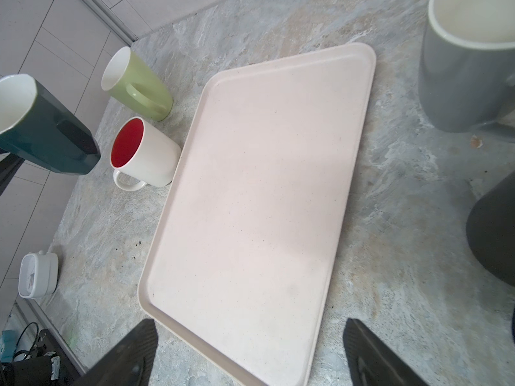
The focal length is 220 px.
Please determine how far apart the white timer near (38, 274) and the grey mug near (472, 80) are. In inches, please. 28.5 inches
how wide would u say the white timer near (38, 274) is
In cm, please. 9.1 centimetres
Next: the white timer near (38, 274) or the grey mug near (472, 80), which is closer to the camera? The grey mug
